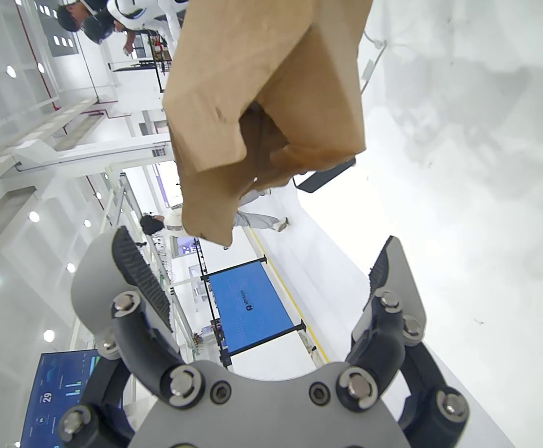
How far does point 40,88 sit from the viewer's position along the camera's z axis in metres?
7.067

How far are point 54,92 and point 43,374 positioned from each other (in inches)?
384.12

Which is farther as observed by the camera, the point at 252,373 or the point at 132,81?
the point at 132,81

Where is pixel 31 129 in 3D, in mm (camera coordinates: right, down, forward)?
(-7537, -2976, 6798)

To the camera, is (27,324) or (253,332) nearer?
(253,332)

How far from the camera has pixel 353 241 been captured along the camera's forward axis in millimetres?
602

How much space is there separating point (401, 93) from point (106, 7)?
7.897 feet

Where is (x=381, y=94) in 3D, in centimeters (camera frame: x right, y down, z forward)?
(20.2, -23.7, 42.7)

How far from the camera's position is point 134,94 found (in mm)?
8297

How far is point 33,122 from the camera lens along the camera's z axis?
688.2 cm

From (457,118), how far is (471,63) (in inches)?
2.69

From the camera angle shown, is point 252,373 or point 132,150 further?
point 132,150

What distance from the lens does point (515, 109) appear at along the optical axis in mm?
255

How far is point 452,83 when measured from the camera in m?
0.314

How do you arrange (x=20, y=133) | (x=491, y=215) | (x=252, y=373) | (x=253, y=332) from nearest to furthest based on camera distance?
(x=491, y=215) → (x=252, y=373) → (x=253, y=332) → (x=20, y=133)

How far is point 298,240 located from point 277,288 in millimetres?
1312

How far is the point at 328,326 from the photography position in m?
2.423

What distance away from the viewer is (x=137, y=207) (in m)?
7.793

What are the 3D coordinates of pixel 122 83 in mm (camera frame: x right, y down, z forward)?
(-5250, -4972, 8023)

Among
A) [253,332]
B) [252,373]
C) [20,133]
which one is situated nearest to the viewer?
[252,373]

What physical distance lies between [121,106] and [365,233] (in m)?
10.701

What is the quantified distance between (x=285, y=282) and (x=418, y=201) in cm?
316.1

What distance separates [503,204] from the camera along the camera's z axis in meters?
0.290
